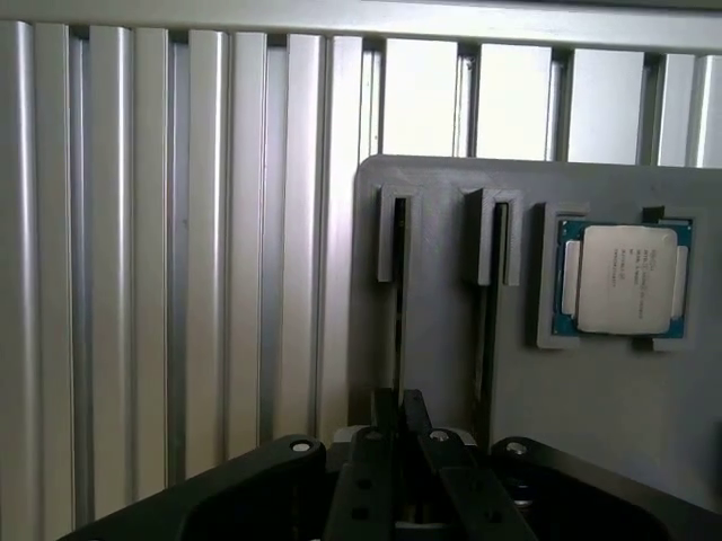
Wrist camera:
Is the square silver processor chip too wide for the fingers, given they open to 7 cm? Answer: No.
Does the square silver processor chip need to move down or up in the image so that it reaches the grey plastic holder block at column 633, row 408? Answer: down
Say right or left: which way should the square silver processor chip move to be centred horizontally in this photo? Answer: left
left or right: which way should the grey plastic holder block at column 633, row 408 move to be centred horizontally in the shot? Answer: left
